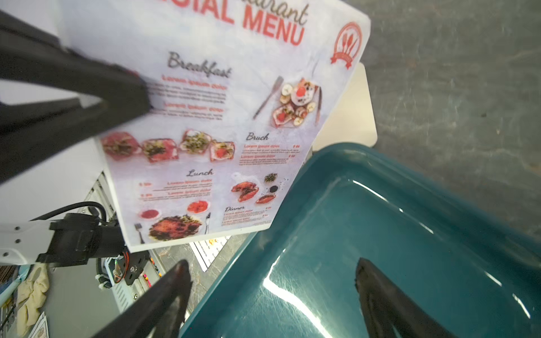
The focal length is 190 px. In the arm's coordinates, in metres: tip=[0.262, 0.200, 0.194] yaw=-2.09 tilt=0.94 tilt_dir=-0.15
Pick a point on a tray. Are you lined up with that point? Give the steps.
Tray: pixel (359, 207)
Going straight down, the gripper lands at: (334, 257)
Error right in the image ≈ 0.038 m
Error up in the image ≈ 0.058 m
Image right, in the arm's axes = (cos(yaw), sin(yaw)) = (cos(-2.09), sin(-2.09)) = (-0.496, -0.868)
Image up, in the arm's axes = (-sin(yaw), cos(yaw)) = (0.868, -0.496)
Move = error right × image right + error up × image up = 0.038 × (-0.496, -0.868) + 0.058 × (0.868, -0.496) = (0.031, -0.062) m
New position = tip + move = (0.262, 0.200) + (0.031, -0.062) = (0.293, 0.138) m
Length of the move = √(0.031² + (-0.062)²) = 0.069 m
Lined up (within 0.02 m)? 0.069 ≥ 0.02, so no
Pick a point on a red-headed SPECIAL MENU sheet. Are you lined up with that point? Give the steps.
Red-headed SPECIAL MENU sheet: pixel (245, 67)
Going straight down, the gripper lands at: (334, 257)
Error right in the image ≈ -0.002 m
Error up in the image ≈ 0.099 m
Image right, in the arm's axes = (cos(yaw), sin(yaw)) = (cos(-2.09), sin(-2.09)) = (-0.496, -0.868)
Image up, in the arm's axes = (-sin(yaw), cos(yaw)) = (0.868, -0.496)
Move = error right × image right + error up × image up = -0.002 × (-0.496, -0.868) + 0.099 × (0.868, -0.496) = (0.087, -0.047) m
New position = tip + move = (0.262, 0.200) + (0.087, -0.047) = (0.349, 0.153) m
Length of the move = √(0.087² + (-0.047)²) = 0.099 m
Lined up (within 0.02 m)? 0.099 ≥ 0.02, so no
